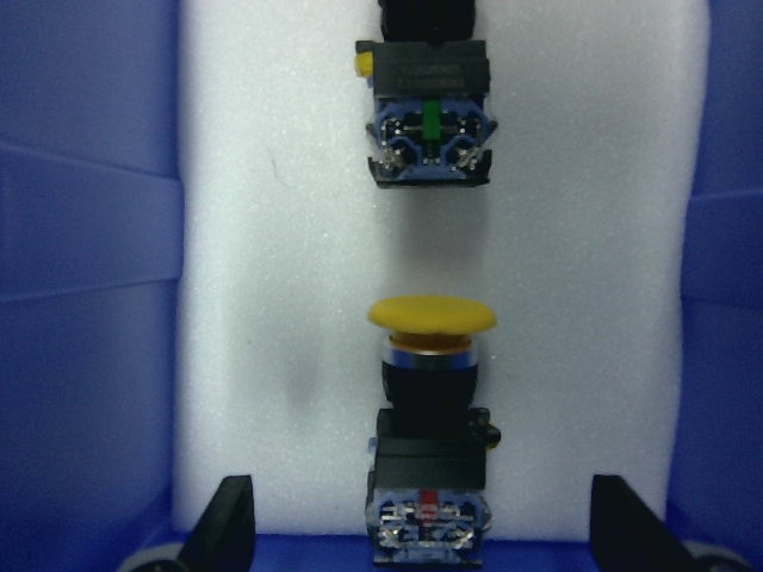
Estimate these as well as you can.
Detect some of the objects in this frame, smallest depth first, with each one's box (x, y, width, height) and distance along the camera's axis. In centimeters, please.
1. blue plastic bin: [0, 0, 763, 572], 13.7 cm
2. yellow push button switch: [368, 296, 128, 41], 16.7 cm
3. white foam sheet: [174, 0, 534, 540], 18.5 cm

